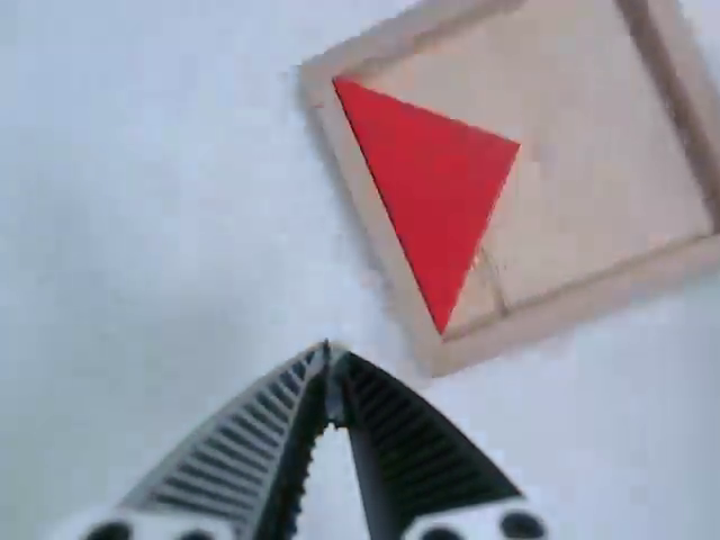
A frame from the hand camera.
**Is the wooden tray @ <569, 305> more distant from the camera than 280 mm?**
No

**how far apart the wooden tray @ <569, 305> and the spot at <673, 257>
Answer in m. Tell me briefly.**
Taking depth into account, the wooden tray @ <569, 305> and the spot at <673, 257> are 0.036 m apart.

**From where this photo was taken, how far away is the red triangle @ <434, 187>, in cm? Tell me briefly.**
Seen from the camera, the red triangle @ <434, 187> lies at a depth of 17.2 cm.

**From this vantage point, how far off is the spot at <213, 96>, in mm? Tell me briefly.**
Seen from the camera, the spot at <213, 96> lies at a depth of 183 mm.

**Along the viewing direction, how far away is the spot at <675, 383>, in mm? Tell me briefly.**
The depth of the spot at <675, 383> is 169 mm.

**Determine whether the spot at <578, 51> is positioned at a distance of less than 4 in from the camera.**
No

